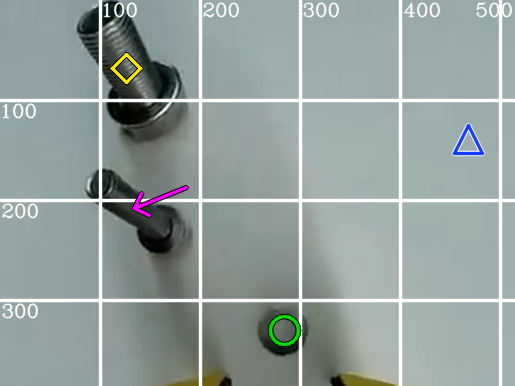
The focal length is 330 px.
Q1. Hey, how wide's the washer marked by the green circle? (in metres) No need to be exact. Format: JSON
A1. {"estimate_m": 0.02}

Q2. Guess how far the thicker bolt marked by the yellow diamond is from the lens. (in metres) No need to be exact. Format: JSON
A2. {"estimate_m": 0.10}

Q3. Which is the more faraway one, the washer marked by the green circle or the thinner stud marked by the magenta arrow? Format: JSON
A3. {"estimate": "washer"}

